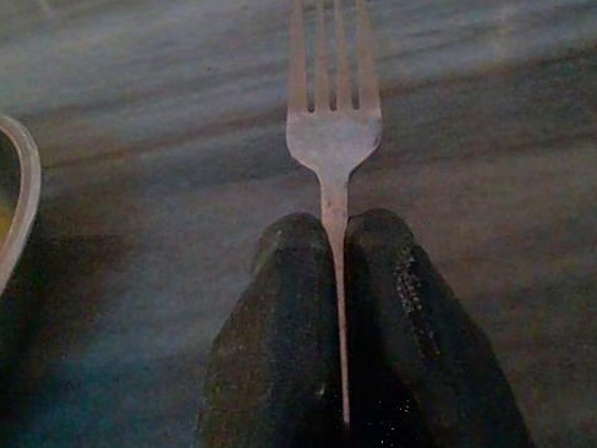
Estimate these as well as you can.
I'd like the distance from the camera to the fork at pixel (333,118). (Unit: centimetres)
13.7 cm

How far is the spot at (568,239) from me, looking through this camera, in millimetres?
100 mm

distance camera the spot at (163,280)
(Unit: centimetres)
12.2 cm

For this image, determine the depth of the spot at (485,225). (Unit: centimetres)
10.7 cm

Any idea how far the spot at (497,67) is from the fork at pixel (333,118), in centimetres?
5.1 cm

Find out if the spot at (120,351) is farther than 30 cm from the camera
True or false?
false

